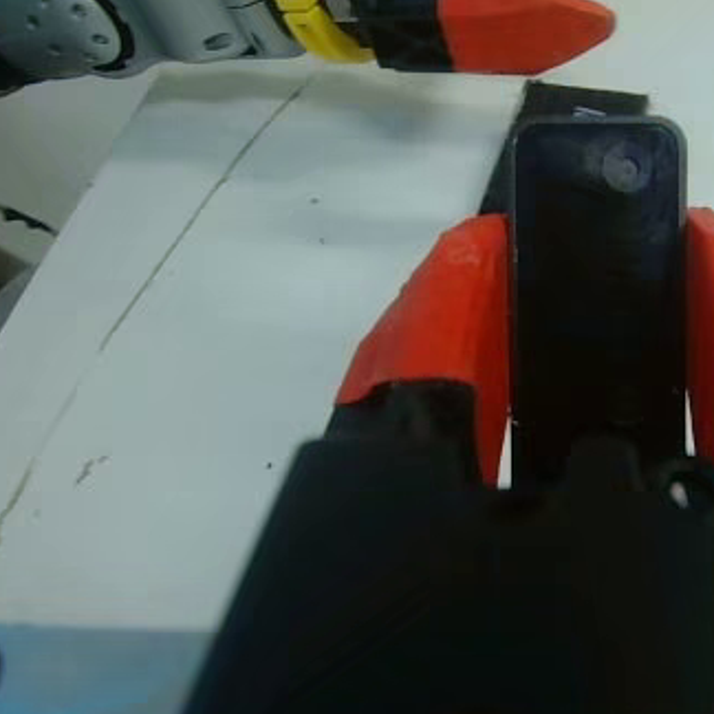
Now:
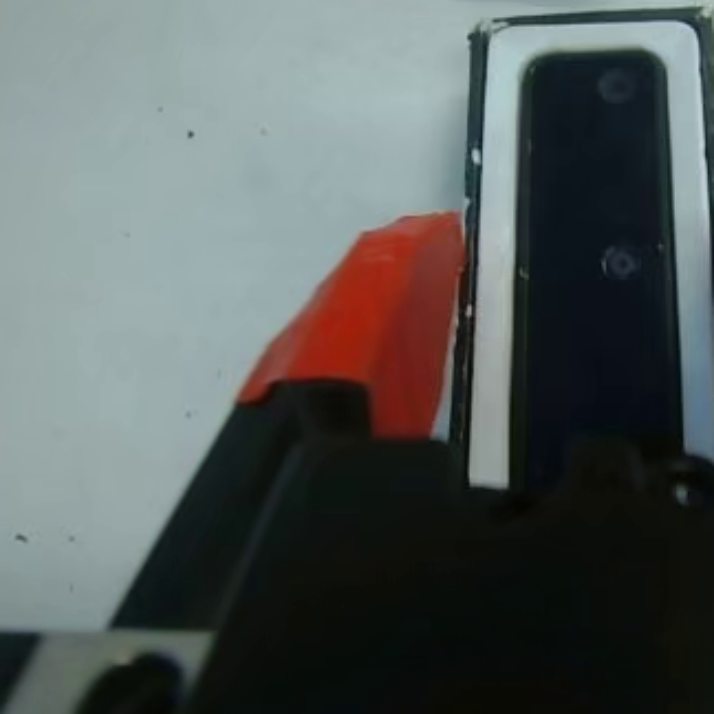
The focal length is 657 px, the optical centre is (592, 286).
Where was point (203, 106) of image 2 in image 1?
[283, 440]
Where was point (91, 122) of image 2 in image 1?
[195, 446]
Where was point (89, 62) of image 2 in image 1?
[199, 397]
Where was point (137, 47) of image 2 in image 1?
[238, 387]
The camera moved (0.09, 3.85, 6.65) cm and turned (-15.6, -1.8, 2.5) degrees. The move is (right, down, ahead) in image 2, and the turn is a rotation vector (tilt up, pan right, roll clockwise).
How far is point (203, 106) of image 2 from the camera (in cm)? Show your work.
Match in image 1: (283, 440)
Lens distortion: small
Corrected for the turn = (283, 440) rotated by (15.6, 1.8, -2.5) degrees = (319, 270)
Parallax in y = 270 - 106 = 164 px
Pixels from centre = 270 - 286 = -16 px
Depth = (focal length × move down - pixels from centre × move ahead) / parallax = (657 × 3.85 - (-16) × 6.65) / 164 = (2529.45 - (-106.4)) / 164 = 2635.85 / 164 = 16.1 cm
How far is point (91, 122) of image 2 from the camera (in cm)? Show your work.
Match in image 1: (195, 446)
Lens distortion: small
Corrected for the turn = (195, 446) rotated by (15.6, 1.8, -2.5) degrees = (237, 279)
Parallax in y = 279 - 122 = 157 px
Pixels from centre = 279 - 286 = -7 px
Depth = (focal length × move down - pixels from centre × move ahead) / parallax = (657 × 3.85 - (-7) × 6.65) / 157 = (2529.45 - (-46.55)) / 157 = 2576 / 157 = 16.4 cm
